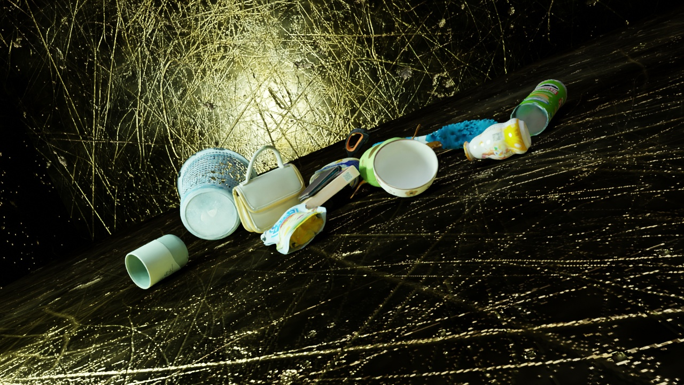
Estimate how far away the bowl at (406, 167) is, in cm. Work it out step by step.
Opposite edges: (373, 165), (438, 165)
Physical size across the line of sight: about 11.8 cm
Size in pixels = 438 - 373 = 65 px
Focal length: about 490 px
Depth = focal length * physical size / size in pixels = 490 * 11.8 / 65 = 89.0 cm
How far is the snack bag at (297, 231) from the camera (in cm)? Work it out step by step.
Opposite edges: (278, 251), (325, 207)
Physical size across the line of sight: about 11.9 cm
Size in pixels = sqrt((325 - 278)^2 + (251 - 207)^2) = 64 px
Depth = focal length * physical size / size in pixels = 490 * 11.9 / 64 = 91.1 cm
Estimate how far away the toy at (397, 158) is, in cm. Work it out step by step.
Opposite edges: (345, 149), (438, 164)
Physical size across the line of sight: about 20.1 cm
Size in pixels = sqrt((438 - 345)^2 + (164 - 149)^2) = 94 px
Depth = focal length * physical size / size in pixels = 490 * 20.1 / 94 = 104.8 cm
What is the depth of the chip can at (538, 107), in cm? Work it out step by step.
Opposite edges: (563, 83), (526, 125)
Physical size across the line of sight: about 11.7 cm
Size in pixels = sqrt((563 - 526)^2 + (125 - 83)^2) = 56 px
Depth = focal length * physical size / size in pixels = 490 * 11.7 / 56 = 102.4 cm
